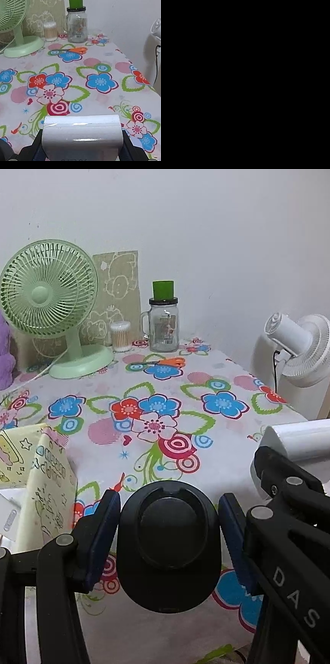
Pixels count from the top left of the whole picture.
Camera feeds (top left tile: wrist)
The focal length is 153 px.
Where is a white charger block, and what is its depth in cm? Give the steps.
Pixel: (83, 140)
Edge pixels: (41, 140), (123, 139)
Size in the image = √((123 − 41)² + (140 − 139)²) = 82 px
Actual size ≈ 5.5 cm
Distance from the camera = focal length × actual size / size in the image = 153 × 5.5 / 82 = 10.3 cm
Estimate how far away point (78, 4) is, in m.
0.477
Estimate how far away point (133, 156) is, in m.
0.083
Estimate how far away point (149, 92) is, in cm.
34.7
